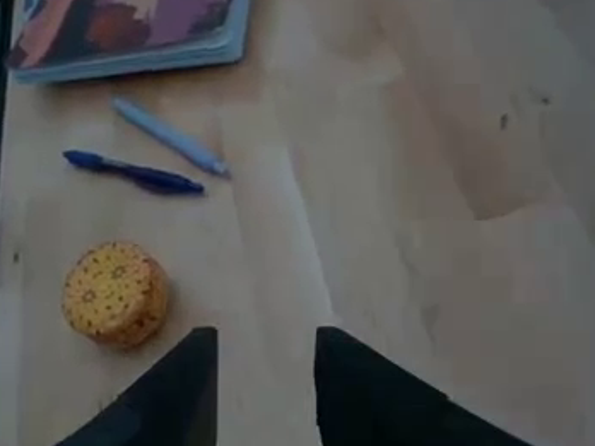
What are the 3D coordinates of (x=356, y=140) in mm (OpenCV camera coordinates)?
(36, -52, 366)

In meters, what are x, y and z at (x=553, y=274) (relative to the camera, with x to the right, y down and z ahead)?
(0.121, 0.025, 0.288)

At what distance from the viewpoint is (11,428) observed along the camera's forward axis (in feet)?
1.052

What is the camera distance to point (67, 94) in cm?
48.8

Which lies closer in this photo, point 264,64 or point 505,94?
point 505,94

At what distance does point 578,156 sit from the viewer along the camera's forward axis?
1.045 ft

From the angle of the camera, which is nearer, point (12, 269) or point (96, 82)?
point (12, 269)

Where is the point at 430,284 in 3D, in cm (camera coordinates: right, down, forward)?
(6.7, 3.2, 30.2)

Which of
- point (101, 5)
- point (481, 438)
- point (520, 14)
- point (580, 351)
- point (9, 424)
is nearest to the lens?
point (481, 438)

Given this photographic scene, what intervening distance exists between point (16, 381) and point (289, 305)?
19.1 cm

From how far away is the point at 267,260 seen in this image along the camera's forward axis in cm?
33.7

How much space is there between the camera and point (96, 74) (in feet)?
1.461

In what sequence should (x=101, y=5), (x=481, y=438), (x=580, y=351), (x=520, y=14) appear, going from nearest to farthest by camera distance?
(x=481, y=438)
(x=580, y=351)
(x=520, y=14)
(x=101, y=5)

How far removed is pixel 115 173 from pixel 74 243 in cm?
6.3

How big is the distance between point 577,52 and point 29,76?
0.399 m

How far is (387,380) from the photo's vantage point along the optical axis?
8.2 cm

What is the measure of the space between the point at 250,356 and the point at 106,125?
9.81 inches

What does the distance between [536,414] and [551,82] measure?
19.2cm

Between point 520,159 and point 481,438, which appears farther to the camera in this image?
point 520,159

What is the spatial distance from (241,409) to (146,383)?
22.8cm

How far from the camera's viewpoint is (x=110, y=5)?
18.10 inches

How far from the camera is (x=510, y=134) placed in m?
0.338

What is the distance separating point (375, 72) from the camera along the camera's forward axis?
15.47 inches
